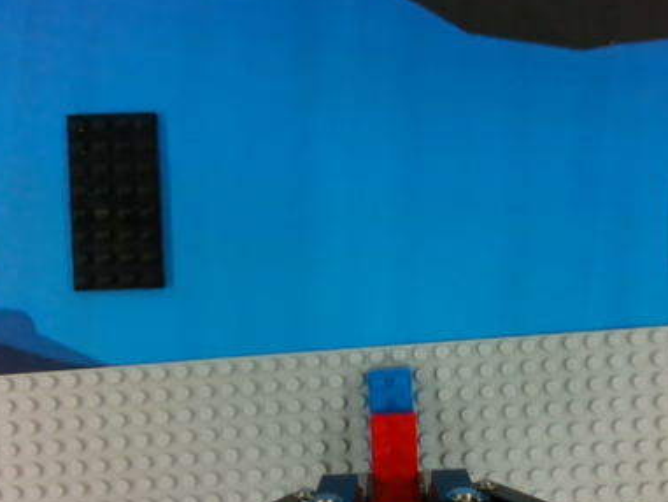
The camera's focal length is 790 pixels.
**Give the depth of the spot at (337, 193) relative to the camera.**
Approximately 29.5 cm

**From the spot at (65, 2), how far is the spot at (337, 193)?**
Approximately 12.1 cm

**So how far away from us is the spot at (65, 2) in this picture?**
Approximately 30.4 cm

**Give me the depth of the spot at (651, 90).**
Approximately 28.7 cm

